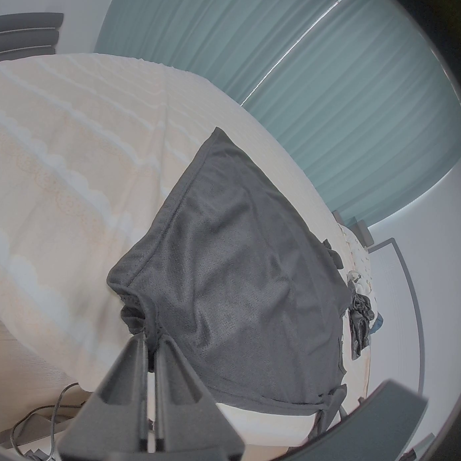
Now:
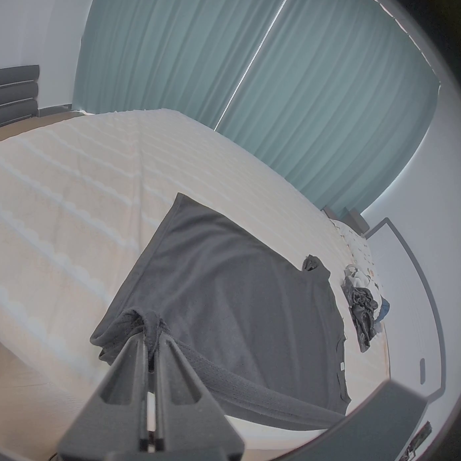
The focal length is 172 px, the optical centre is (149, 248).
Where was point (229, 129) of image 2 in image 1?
[255, 109]
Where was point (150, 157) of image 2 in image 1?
[176, 100]
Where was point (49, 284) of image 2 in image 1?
[31, 186]
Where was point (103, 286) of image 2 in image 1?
[107, 201]
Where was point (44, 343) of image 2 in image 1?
[4, 267]
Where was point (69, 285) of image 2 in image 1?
[59, 191]
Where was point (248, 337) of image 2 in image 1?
[275, 308]
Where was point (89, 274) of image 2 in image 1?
[90, 184]
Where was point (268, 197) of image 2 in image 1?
[289, 178]
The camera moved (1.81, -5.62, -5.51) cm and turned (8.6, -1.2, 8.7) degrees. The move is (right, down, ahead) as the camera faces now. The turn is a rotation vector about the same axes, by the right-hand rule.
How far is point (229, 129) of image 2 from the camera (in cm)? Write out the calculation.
Match in image 1: (255, 109)
Lens distortion: too large to triangulate
Estimated depth ~ 124.4 cm
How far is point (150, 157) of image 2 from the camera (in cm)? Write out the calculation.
Match in image 1: (176, 100)
Lens distortion: too large to triangulate
Estimated depth ~ 42.1 cm
